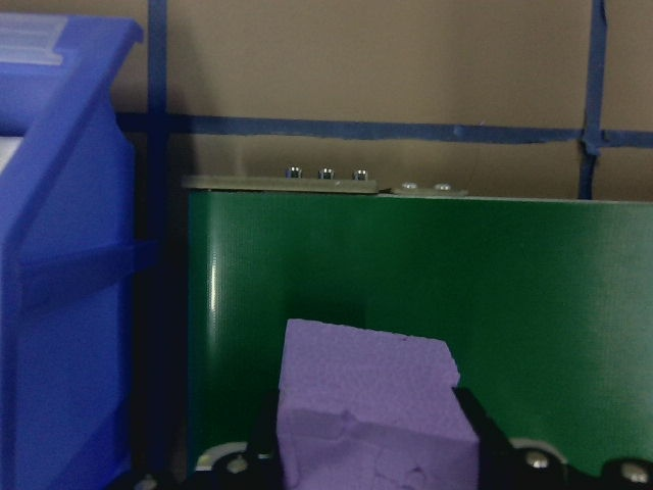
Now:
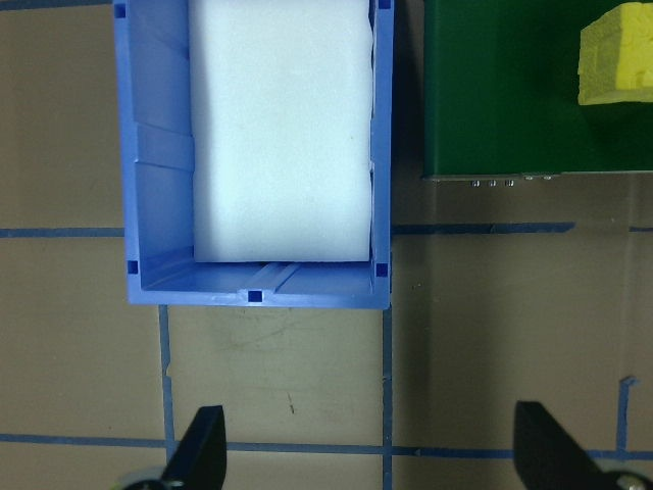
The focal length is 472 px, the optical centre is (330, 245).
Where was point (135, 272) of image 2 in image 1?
out of view
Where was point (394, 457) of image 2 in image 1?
out of view
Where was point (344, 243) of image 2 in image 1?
out of view
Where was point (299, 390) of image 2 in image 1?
out of view
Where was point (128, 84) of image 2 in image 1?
out of view
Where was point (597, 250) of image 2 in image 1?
out of view
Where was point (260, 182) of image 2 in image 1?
out of view
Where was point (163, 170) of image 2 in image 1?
out of view
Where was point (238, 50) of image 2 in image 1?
out of view
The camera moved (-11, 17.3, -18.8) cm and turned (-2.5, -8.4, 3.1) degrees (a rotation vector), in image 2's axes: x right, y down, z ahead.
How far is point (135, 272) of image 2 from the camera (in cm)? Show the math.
Match in image 1: out of view, so can't triangulate
Depth ≈ 41.8 cm
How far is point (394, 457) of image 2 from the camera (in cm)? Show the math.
Match in image 1: out of view, so can't triangulate
Depth ≈ 57.1 cm
